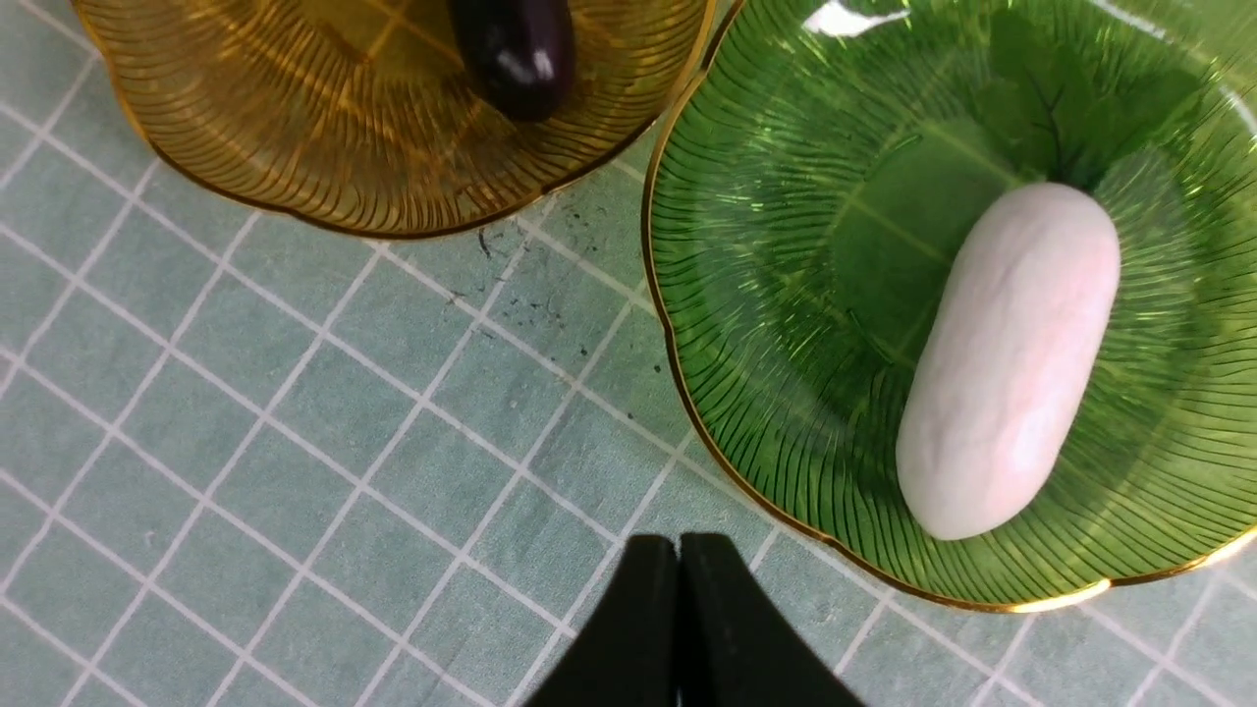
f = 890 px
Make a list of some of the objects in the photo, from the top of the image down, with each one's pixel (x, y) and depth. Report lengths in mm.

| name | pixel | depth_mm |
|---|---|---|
| dark purple eggplant | [519, 56] | 319 |
| amber glass plate | [362, 117] | 356 |
| green glass plate | [812, 192] | 345 |
| white radish | [1003, 371] | 293 |

